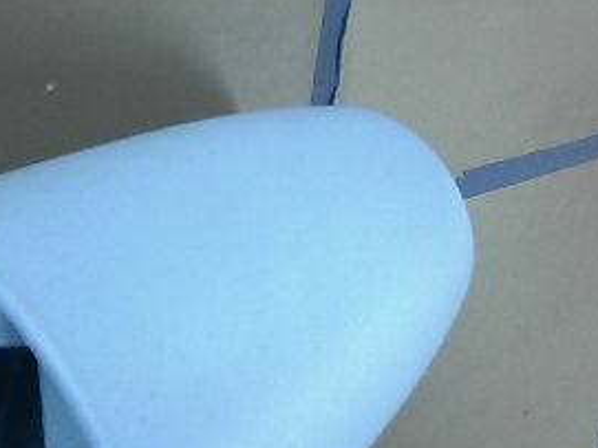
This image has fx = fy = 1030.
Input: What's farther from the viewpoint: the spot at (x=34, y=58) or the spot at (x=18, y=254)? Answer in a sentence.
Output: The spot at (x=34, y=58) is the farther one.
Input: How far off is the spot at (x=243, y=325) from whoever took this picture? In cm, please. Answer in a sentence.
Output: I'd estimate 15.3 centimeters.
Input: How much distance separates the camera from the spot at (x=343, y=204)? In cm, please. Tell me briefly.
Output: Close to 18.1 centimeters.
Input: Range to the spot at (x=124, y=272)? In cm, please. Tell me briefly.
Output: 14.4 centimeters, roughly.
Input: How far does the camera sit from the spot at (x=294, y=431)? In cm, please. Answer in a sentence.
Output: The depth is 15.7 centimeters.
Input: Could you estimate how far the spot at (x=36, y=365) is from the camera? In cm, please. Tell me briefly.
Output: Approximately 14.1 centimeters.
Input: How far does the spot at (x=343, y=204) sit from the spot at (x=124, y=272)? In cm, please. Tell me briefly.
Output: Roughly 4.9 centimeters in a straight line.
